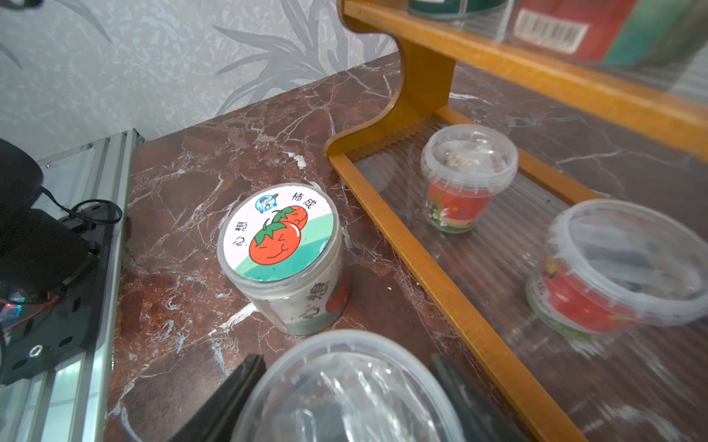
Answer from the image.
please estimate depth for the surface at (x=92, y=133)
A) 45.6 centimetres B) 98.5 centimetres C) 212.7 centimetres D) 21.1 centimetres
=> A
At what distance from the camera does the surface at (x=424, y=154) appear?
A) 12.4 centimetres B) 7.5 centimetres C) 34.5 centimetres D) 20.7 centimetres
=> D
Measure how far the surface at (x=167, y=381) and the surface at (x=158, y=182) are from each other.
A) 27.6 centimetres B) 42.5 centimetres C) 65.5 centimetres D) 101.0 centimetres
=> A
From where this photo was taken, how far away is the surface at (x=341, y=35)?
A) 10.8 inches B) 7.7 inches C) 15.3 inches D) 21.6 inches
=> D
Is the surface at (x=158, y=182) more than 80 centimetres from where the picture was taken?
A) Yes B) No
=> B
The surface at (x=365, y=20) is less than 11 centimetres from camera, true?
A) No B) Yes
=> A
